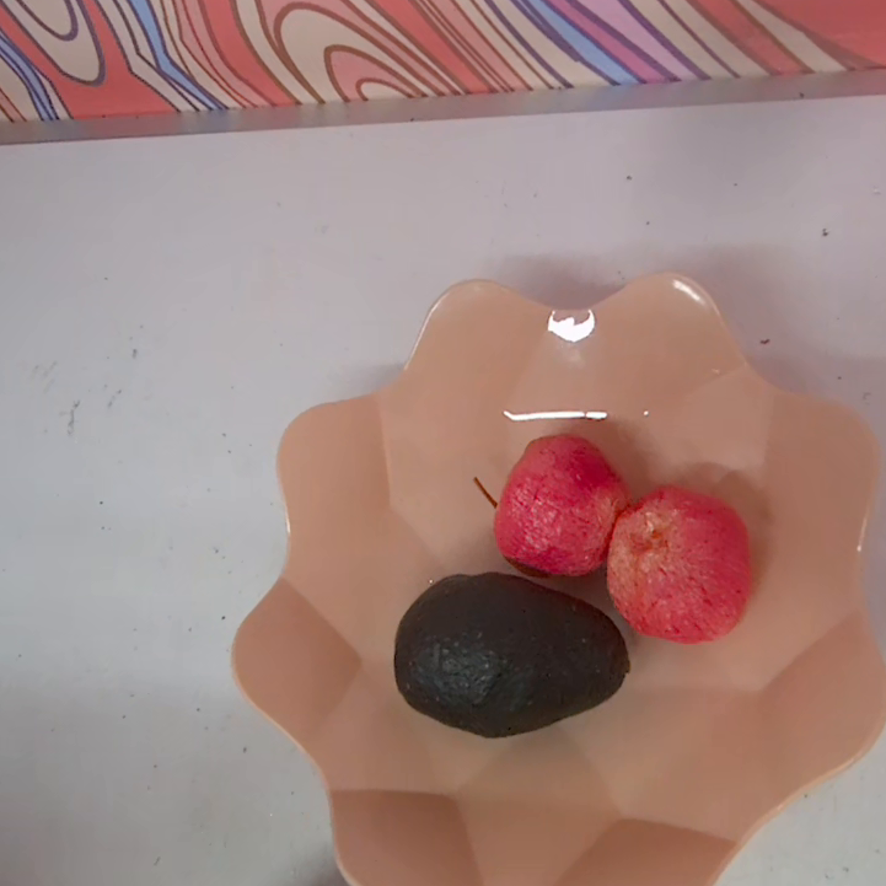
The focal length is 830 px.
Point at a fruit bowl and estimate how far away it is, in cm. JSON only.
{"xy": [590, 822], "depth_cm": 31.1}
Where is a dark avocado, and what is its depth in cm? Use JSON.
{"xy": [509, 653], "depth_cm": 31.7}
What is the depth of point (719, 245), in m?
0.428
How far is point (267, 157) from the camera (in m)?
0.535
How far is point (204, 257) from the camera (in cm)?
51.4
